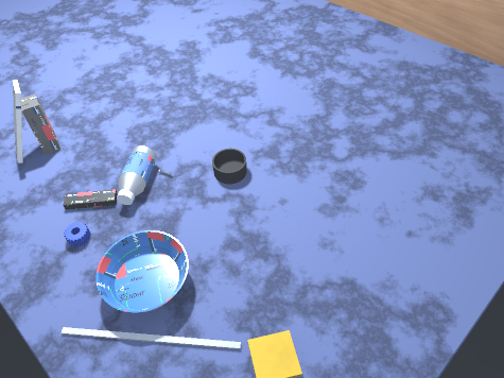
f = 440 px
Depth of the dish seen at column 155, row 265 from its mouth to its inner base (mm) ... 34 mm
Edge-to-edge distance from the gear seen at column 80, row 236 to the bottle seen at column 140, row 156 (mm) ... 70 mm
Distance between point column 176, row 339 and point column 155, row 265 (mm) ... 132 mm
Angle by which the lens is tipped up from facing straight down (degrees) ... 40°
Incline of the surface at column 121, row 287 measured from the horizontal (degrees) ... 0°
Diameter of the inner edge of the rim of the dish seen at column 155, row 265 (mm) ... 140 mm
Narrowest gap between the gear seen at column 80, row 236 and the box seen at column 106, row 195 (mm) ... 46 mm
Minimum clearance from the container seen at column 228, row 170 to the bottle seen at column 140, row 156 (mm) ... 116 mm
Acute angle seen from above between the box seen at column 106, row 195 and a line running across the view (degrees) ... 6°
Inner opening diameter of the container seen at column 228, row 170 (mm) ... 60 mm
